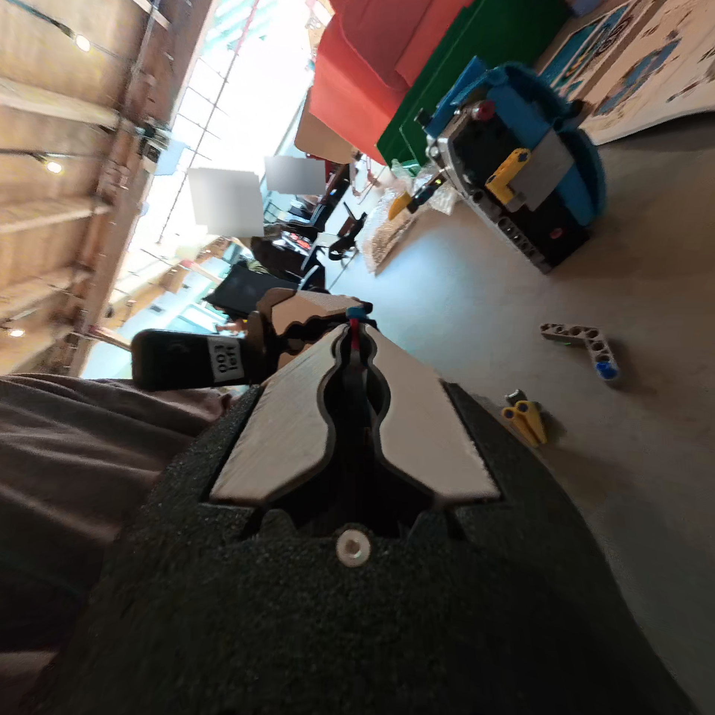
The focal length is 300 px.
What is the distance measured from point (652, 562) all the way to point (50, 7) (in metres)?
4.93

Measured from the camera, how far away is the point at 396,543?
52mm

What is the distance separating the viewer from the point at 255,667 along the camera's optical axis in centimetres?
4.0

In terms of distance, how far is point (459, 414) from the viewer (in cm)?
8.4

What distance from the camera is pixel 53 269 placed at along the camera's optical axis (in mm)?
4616

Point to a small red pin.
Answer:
[353,337]

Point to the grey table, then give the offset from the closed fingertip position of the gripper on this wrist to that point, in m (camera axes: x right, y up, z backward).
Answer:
(503, 309), offset (0.111, 0.021, -0.074)

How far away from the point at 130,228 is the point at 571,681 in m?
6.30

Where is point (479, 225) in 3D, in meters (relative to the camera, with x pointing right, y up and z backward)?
(0.129, 0.140, -0.317)

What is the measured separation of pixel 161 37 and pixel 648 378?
5.90 metres

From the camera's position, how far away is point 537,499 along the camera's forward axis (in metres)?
0.06

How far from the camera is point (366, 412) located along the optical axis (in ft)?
1.00

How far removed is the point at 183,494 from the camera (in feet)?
0.21

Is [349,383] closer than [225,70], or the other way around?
[349,383]

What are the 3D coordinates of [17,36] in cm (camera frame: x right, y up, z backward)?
(-288.5, 272.0, -254.4)

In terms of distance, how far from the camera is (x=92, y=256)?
4959 millimetres

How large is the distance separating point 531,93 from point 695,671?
9.25 inches

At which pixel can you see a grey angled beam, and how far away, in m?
(591, 336), 0.156 m

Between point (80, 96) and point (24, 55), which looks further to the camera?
point (80, 96)

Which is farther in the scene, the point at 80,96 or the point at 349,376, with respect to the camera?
the point at 80,96
